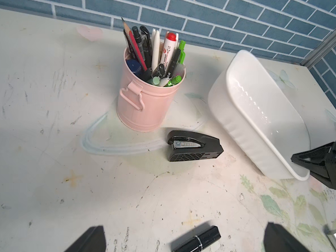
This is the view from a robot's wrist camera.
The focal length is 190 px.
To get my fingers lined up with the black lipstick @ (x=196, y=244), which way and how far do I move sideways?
1.8 centimeters to the right
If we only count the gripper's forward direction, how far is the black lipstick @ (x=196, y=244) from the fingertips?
roughly 10.5 centimeters
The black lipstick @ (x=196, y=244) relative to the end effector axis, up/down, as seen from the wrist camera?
18.2 centimeters down
